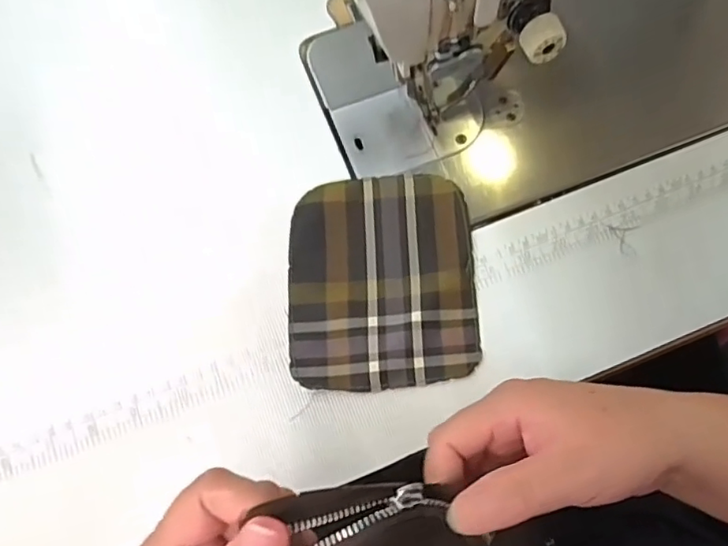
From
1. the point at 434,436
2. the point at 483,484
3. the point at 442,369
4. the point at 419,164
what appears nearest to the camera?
the point at 483,484

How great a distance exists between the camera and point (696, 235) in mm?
360

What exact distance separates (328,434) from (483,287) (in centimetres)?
13.2

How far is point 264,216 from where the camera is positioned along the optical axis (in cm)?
51.2

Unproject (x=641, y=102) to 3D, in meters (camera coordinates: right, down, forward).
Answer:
(0.283, -0.170, 0.571)

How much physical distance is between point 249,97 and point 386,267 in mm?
232

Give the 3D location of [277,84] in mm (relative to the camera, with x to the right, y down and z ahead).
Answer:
(-66, -155, 531)

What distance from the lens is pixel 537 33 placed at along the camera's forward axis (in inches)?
10.84

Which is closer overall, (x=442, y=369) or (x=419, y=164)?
(x=442, y=369)

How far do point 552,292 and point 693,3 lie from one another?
32.7 centimetres

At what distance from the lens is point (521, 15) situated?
0.923ft

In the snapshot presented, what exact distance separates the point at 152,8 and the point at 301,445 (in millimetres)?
364

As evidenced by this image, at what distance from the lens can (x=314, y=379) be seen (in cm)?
36.0

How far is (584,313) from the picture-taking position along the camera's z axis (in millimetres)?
355

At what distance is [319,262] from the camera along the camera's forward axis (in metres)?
0.387

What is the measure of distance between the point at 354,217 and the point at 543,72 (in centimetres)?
37.1

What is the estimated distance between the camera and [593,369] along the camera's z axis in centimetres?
34.3

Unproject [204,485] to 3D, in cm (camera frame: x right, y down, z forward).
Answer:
(-6.2, 8.8, 24.3)

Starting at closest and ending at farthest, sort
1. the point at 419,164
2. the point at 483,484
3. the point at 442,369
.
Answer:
1. the point at 483,484
2. the point at 442,369
3. the point at 419,164

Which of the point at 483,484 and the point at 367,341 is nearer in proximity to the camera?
the point at 483,484

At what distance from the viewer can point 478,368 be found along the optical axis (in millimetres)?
348

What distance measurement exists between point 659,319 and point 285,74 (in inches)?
14.33

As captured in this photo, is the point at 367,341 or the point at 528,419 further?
the point at 367,341
